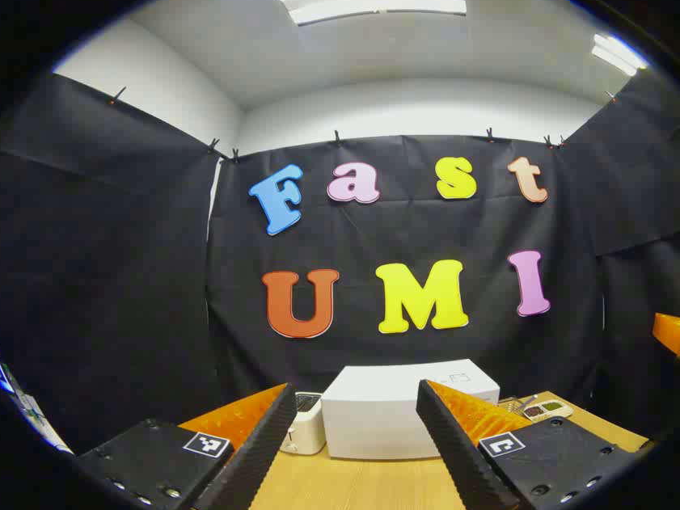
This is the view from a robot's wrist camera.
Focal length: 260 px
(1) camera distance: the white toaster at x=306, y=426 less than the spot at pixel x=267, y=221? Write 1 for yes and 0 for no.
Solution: 1
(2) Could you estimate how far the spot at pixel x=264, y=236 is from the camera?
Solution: Around 105.9cm
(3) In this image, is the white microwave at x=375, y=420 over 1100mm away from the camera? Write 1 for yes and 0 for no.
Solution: 0
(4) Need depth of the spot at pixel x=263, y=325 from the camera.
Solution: Around 95.0cm
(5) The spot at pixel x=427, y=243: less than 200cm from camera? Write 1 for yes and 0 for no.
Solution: 1
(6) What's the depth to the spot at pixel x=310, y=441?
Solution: Around 46.5cm
